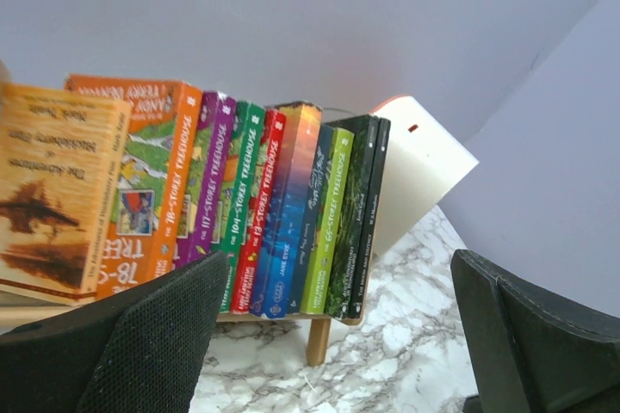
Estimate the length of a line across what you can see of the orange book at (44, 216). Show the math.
Real size ≈ 17.2 cm
Endpoints: (29, 296), (68, 92)
Size in pixels = sqrt((68 - 29)^2 + (296 - 92)^2) = 208 px
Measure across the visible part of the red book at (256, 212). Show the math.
Real size ≈ 19.4 cm
Endpoints: (237, 313), (276, 111)
Size in pixels = sqrt((276 - 237)^2 + (313 - 111)^2) = 206 px
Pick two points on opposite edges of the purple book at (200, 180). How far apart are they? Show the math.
Real size ≈ 2.7 cm
Endpoints: (188, 178), (220, 184)
Size in pixels = sqrt((220 - 188)^2 + (184 - 178)^2) = 33 px
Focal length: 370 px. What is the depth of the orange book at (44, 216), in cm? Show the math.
Depth = focal length * real size / size in pixels = 370 * 17.2 / 208 = 30.6 cm
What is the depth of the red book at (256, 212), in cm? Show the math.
Depth = focal length * real size / size in pixels = 370 * 19.4 / 206 = 34.8 cm
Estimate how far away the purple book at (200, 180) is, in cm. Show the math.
Depth = focal length * real size / size in pixels = 370 * 2.7 / 33 = 30.3 cm
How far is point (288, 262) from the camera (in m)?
0.355
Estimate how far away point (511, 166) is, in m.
0.915
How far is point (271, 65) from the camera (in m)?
0.596
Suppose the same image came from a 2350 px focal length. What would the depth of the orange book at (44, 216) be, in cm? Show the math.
Depth = focal length * real size / size in pixels = 2350 * 17.2 / 208 = 194.3 cm
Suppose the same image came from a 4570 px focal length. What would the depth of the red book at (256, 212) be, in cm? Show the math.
Depth = focal length * real size / size in pixels = 4570 * 19.4 / 206 = 430.4 cm
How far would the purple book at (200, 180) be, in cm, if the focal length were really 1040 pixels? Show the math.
Depth = focal length * real size / size in pixels = 1040 * 2.7 / 33 = 85.1 cm
